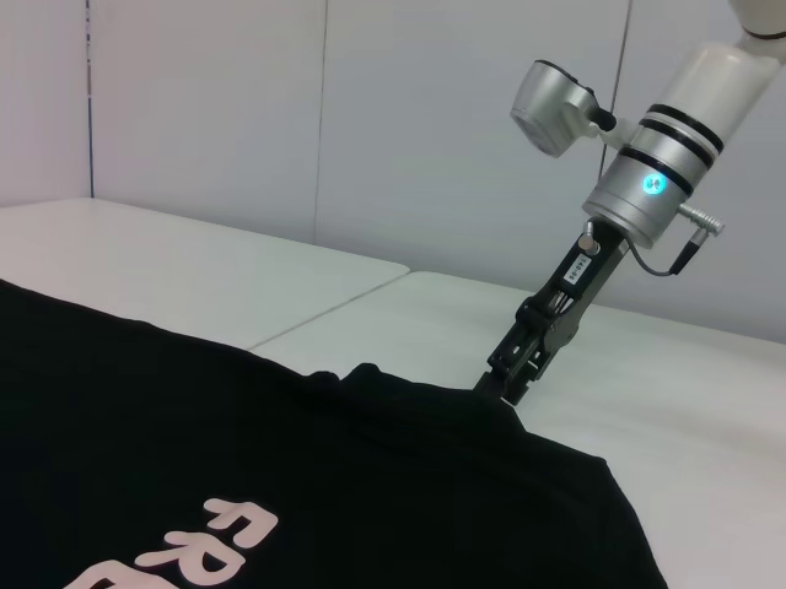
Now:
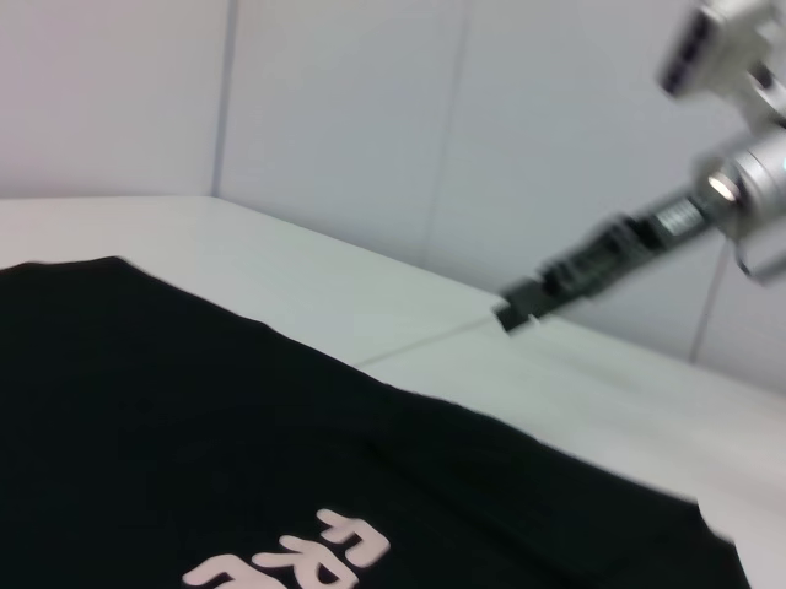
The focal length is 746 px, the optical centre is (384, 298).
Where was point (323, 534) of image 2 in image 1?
[210, 523]
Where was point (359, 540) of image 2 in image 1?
[247, 522]
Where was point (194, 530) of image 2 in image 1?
[73, 541]
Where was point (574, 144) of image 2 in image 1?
[442, 102]
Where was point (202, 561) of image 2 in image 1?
[83, 570]
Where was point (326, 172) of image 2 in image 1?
[203, 159]
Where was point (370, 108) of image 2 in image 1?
[238, 88]
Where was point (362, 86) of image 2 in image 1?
[227, 66]
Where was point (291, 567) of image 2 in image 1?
[176, 561]
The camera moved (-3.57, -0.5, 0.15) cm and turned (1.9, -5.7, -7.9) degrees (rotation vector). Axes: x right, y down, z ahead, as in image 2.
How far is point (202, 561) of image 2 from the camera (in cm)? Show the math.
In image 1: (83, 570)
Lens distortion: small
With the camera's turn undone = (83, 570) rotated by (-1.9, 5.7, 7.9) degrees = (128, 550)
Disparity in x = 128 - 202 = -74 px
Pixels from centre = 128 - 384 = -256 px
Depth = (focal length * move right - pixels from centre * move ahead) / disparity = (746 * (-3.57) - (-256) * 0.15) / (-74) = (-2663.22 - (-38.4)) / (-74) = -2624.82 / (-74) = 35.5 cm
